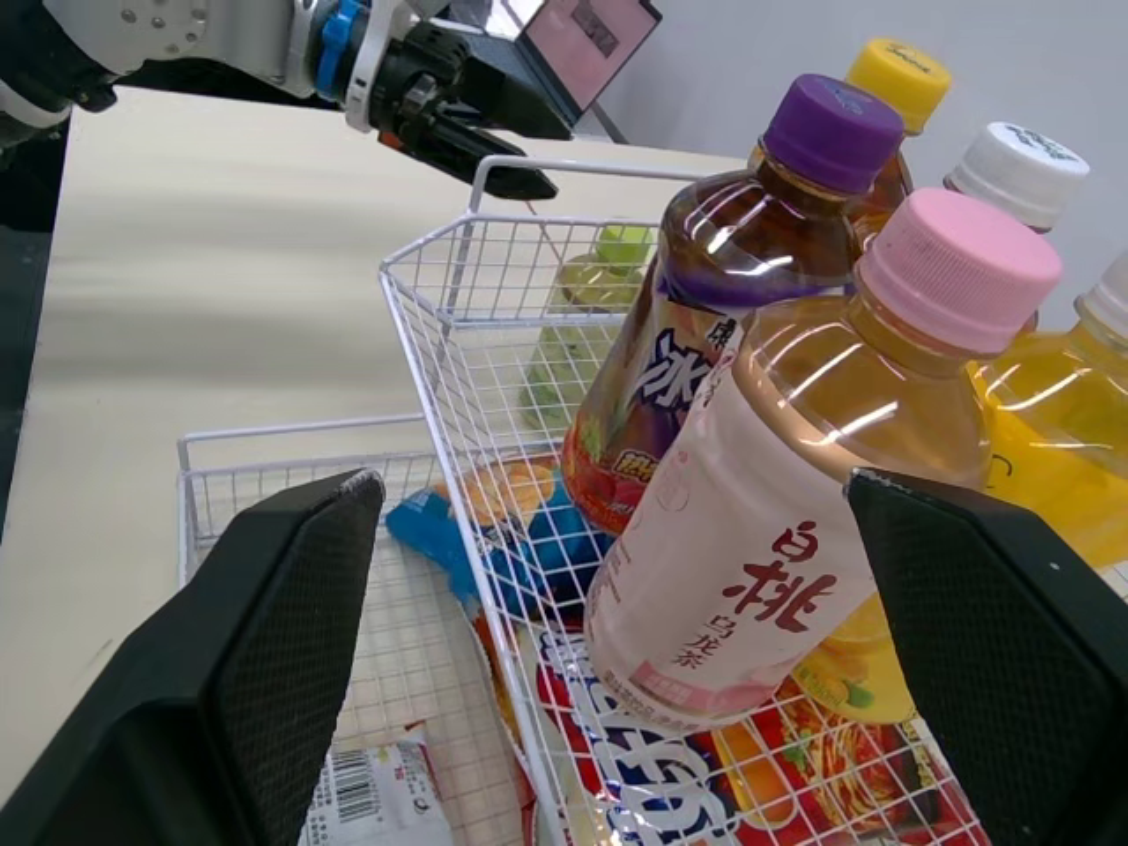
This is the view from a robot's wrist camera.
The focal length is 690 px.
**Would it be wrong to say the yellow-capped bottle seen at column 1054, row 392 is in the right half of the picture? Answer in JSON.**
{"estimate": "no"}

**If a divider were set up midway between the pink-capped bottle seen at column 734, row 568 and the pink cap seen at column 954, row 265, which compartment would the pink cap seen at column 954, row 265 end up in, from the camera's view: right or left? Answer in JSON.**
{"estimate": "right"}

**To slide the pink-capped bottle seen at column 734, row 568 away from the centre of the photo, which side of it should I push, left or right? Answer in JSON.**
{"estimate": "left"}

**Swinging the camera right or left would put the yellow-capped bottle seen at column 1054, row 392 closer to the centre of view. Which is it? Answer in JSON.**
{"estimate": "right"}

